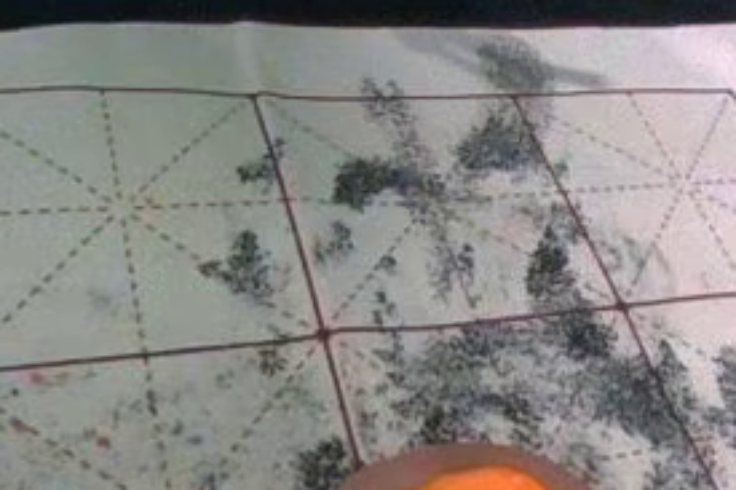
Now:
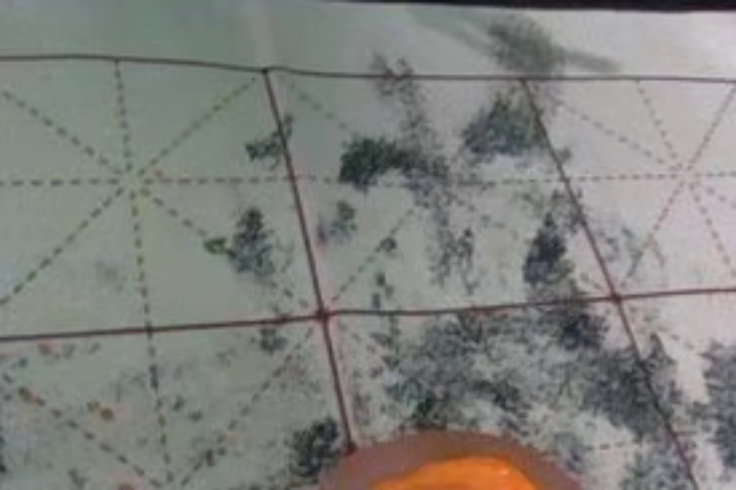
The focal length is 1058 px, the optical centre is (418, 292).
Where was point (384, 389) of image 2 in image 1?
[390, 405]
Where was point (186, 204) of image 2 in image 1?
[177, 229]
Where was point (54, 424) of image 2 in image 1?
[49, 454]
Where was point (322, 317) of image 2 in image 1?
[323, 336]
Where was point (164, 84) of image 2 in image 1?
[152, 112]
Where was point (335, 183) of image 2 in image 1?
[330, 203]
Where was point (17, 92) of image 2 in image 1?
[2, 125]
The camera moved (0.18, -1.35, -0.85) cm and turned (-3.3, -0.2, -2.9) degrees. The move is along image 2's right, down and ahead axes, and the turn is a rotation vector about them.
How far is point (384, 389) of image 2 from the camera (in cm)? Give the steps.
Match in image 1: (390, 405)
Lens distortion: small
Without the rotation = (390, 405) rotated by (3.3, 0.2, 2.9) degrees = (390, 342)
Disparity in y = 342 − 389 = -47 px
Pixels from centre = 342 − 292 = 50 px
Depth = (focal length × move down − pixels from centre × move ahead) ÷ disparity = (1058 × (-1.35) − 50 × (-0.85)) ÷ (-47) = (-1428.3 − (-42.5)) ÷ (-47) = -1385.8 ÷ (-47) = 29.5 cm
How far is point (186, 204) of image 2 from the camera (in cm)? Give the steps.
Match in image 1: (177, 229)
Lens distortion: small
Without the rotation = (177, 229) rotated by (3.3, 0.2, 2.9) degrees = (185, 156)
Disparity in y = 156 − 204 = -48 px
Pixels from centre = 156 − 292 = -136 px
Depth = (focal length × move down − pixels from centre × move ahead) ÷ disparity = (1058 × (-1.35) − (-136) × (-0.85)) ÷ (-48) = (-1428.3 − 115.6) ÷ (-48) = -1543.9 ÷ (-48) = 32.2 cm
